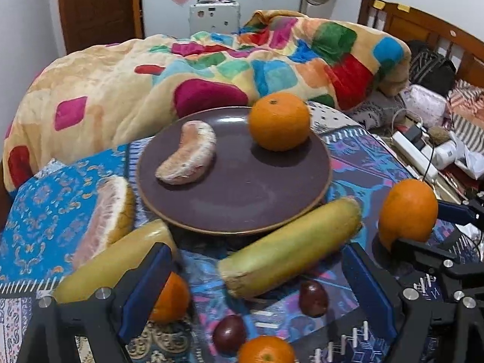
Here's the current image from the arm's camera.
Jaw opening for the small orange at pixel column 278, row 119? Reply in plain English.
The small orange at pixel column 278, row 119 measures 63 millimeters across.

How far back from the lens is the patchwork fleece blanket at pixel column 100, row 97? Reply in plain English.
The camera depth at the patchwork fleece blanket at pixel column 100, row 97 is 401 millimeters.

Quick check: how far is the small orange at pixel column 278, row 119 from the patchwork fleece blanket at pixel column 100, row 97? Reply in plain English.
Between the small orange at pixel column 278, row 119 and the patchwork fleece blanket at pixel column 100, row 97, the distance is 428 millimeters.

